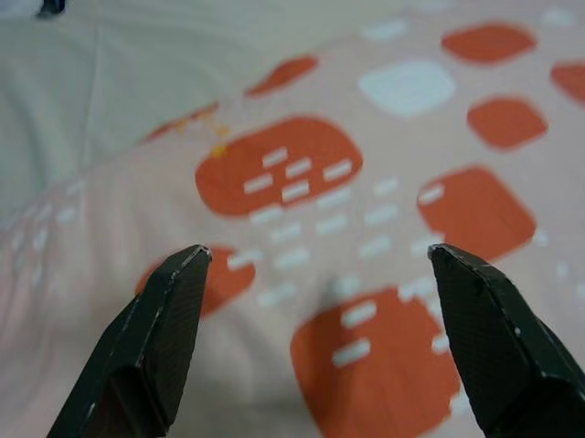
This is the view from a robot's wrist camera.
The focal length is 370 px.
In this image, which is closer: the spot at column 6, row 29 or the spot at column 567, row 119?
The spot at column 567, row 119
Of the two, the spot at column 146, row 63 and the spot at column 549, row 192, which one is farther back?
The spot at column 146, row 63
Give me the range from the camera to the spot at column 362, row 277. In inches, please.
Approx. 6.8 inches
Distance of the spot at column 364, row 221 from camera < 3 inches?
No
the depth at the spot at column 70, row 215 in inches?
Approx. 8.7 inches
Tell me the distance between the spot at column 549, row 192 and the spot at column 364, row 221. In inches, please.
Approx. 4.0 inches
